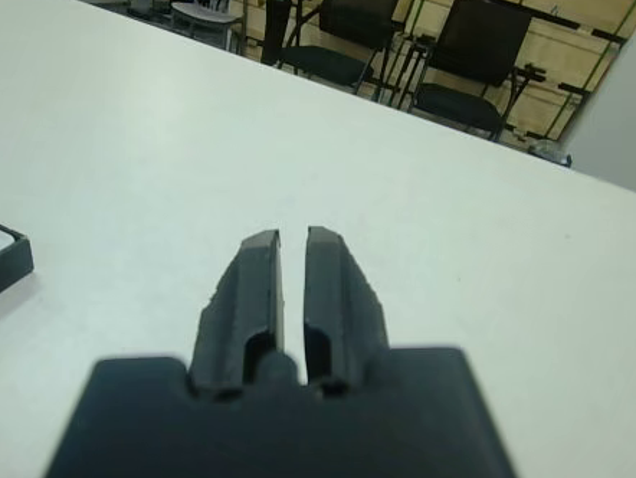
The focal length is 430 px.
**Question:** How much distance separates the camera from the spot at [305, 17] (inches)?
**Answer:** 105.4

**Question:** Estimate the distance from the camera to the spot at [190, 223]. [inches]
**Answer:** 11.1

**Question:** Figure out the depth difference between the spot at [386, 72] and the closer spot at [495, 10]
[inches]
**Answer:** 15.9

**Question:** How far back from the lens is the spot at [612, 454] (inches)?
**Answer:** 8.6

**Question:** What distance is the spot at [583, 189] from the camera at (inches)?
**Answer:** 21.9

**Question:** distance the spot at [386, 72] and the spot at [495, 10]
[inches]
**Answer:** 27.8

